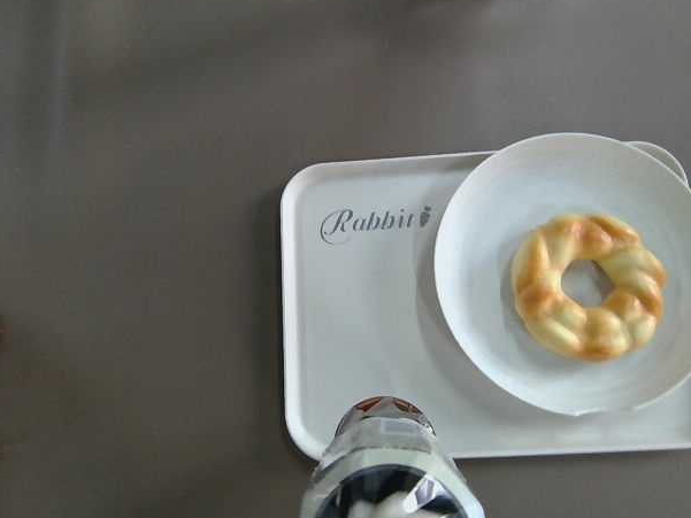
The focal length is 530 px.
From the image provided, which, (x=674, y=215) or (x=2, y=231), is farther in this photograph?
(x=2, y=231)

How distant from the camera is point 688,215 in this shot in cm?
37.9

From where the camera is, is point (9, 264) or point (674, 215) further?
point (9, 264)

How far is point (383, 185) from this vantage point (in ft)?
1.383

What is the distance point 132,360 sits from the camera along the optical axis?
407mm

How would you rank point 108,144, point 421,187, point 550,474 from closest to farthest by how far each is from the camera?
point 550,474
point 421,187
point 108,144

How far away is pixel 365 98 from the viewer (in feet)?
1.444

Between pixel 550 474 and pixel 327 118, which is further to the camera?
pixel 327 118

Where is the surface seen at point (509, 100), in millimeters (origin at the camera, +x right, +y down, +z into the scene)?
(133, -129, 431)

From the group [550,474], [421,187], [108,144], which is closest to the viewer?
[550,474]

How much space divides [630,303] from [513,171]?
0.412 feet

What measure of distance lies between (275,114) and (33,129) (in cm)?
20.8

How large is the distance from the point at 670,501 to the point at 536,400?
0.117 m

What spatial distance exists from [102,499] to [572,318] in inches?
14.11

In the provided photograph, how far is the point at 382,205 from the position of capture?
0.418m

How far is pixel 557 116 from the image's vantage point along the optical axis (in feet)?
1.397

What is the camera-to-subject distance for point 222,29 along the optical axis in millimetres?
462

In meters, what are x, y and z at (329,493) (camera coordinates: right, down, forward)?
(-0.006, 0.085, 0.194)

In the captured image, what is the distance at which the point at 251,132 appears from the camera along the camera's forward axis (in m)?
0.440

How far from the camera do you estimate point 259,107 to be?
0.444 m

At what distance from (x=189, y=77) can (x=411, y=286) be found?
0.851ft

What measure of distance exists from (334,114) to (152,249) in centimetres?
18.4

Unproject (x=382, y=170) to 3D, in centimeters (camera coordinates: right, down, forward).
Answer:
(2.9, -7.0, 42.1)
